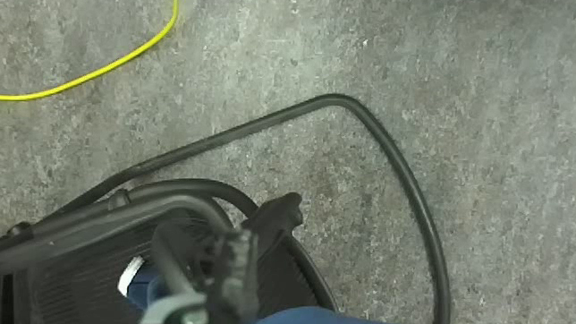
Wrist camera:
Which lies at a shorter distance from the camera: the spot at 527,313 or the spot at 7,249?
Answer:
Closer: the spot at 7,249
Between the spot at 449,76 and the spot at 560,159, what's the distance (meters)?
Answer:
It's about 0.26 metres.
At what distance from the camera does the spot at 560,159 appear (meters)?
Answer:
Estimated at 1.23 metres.
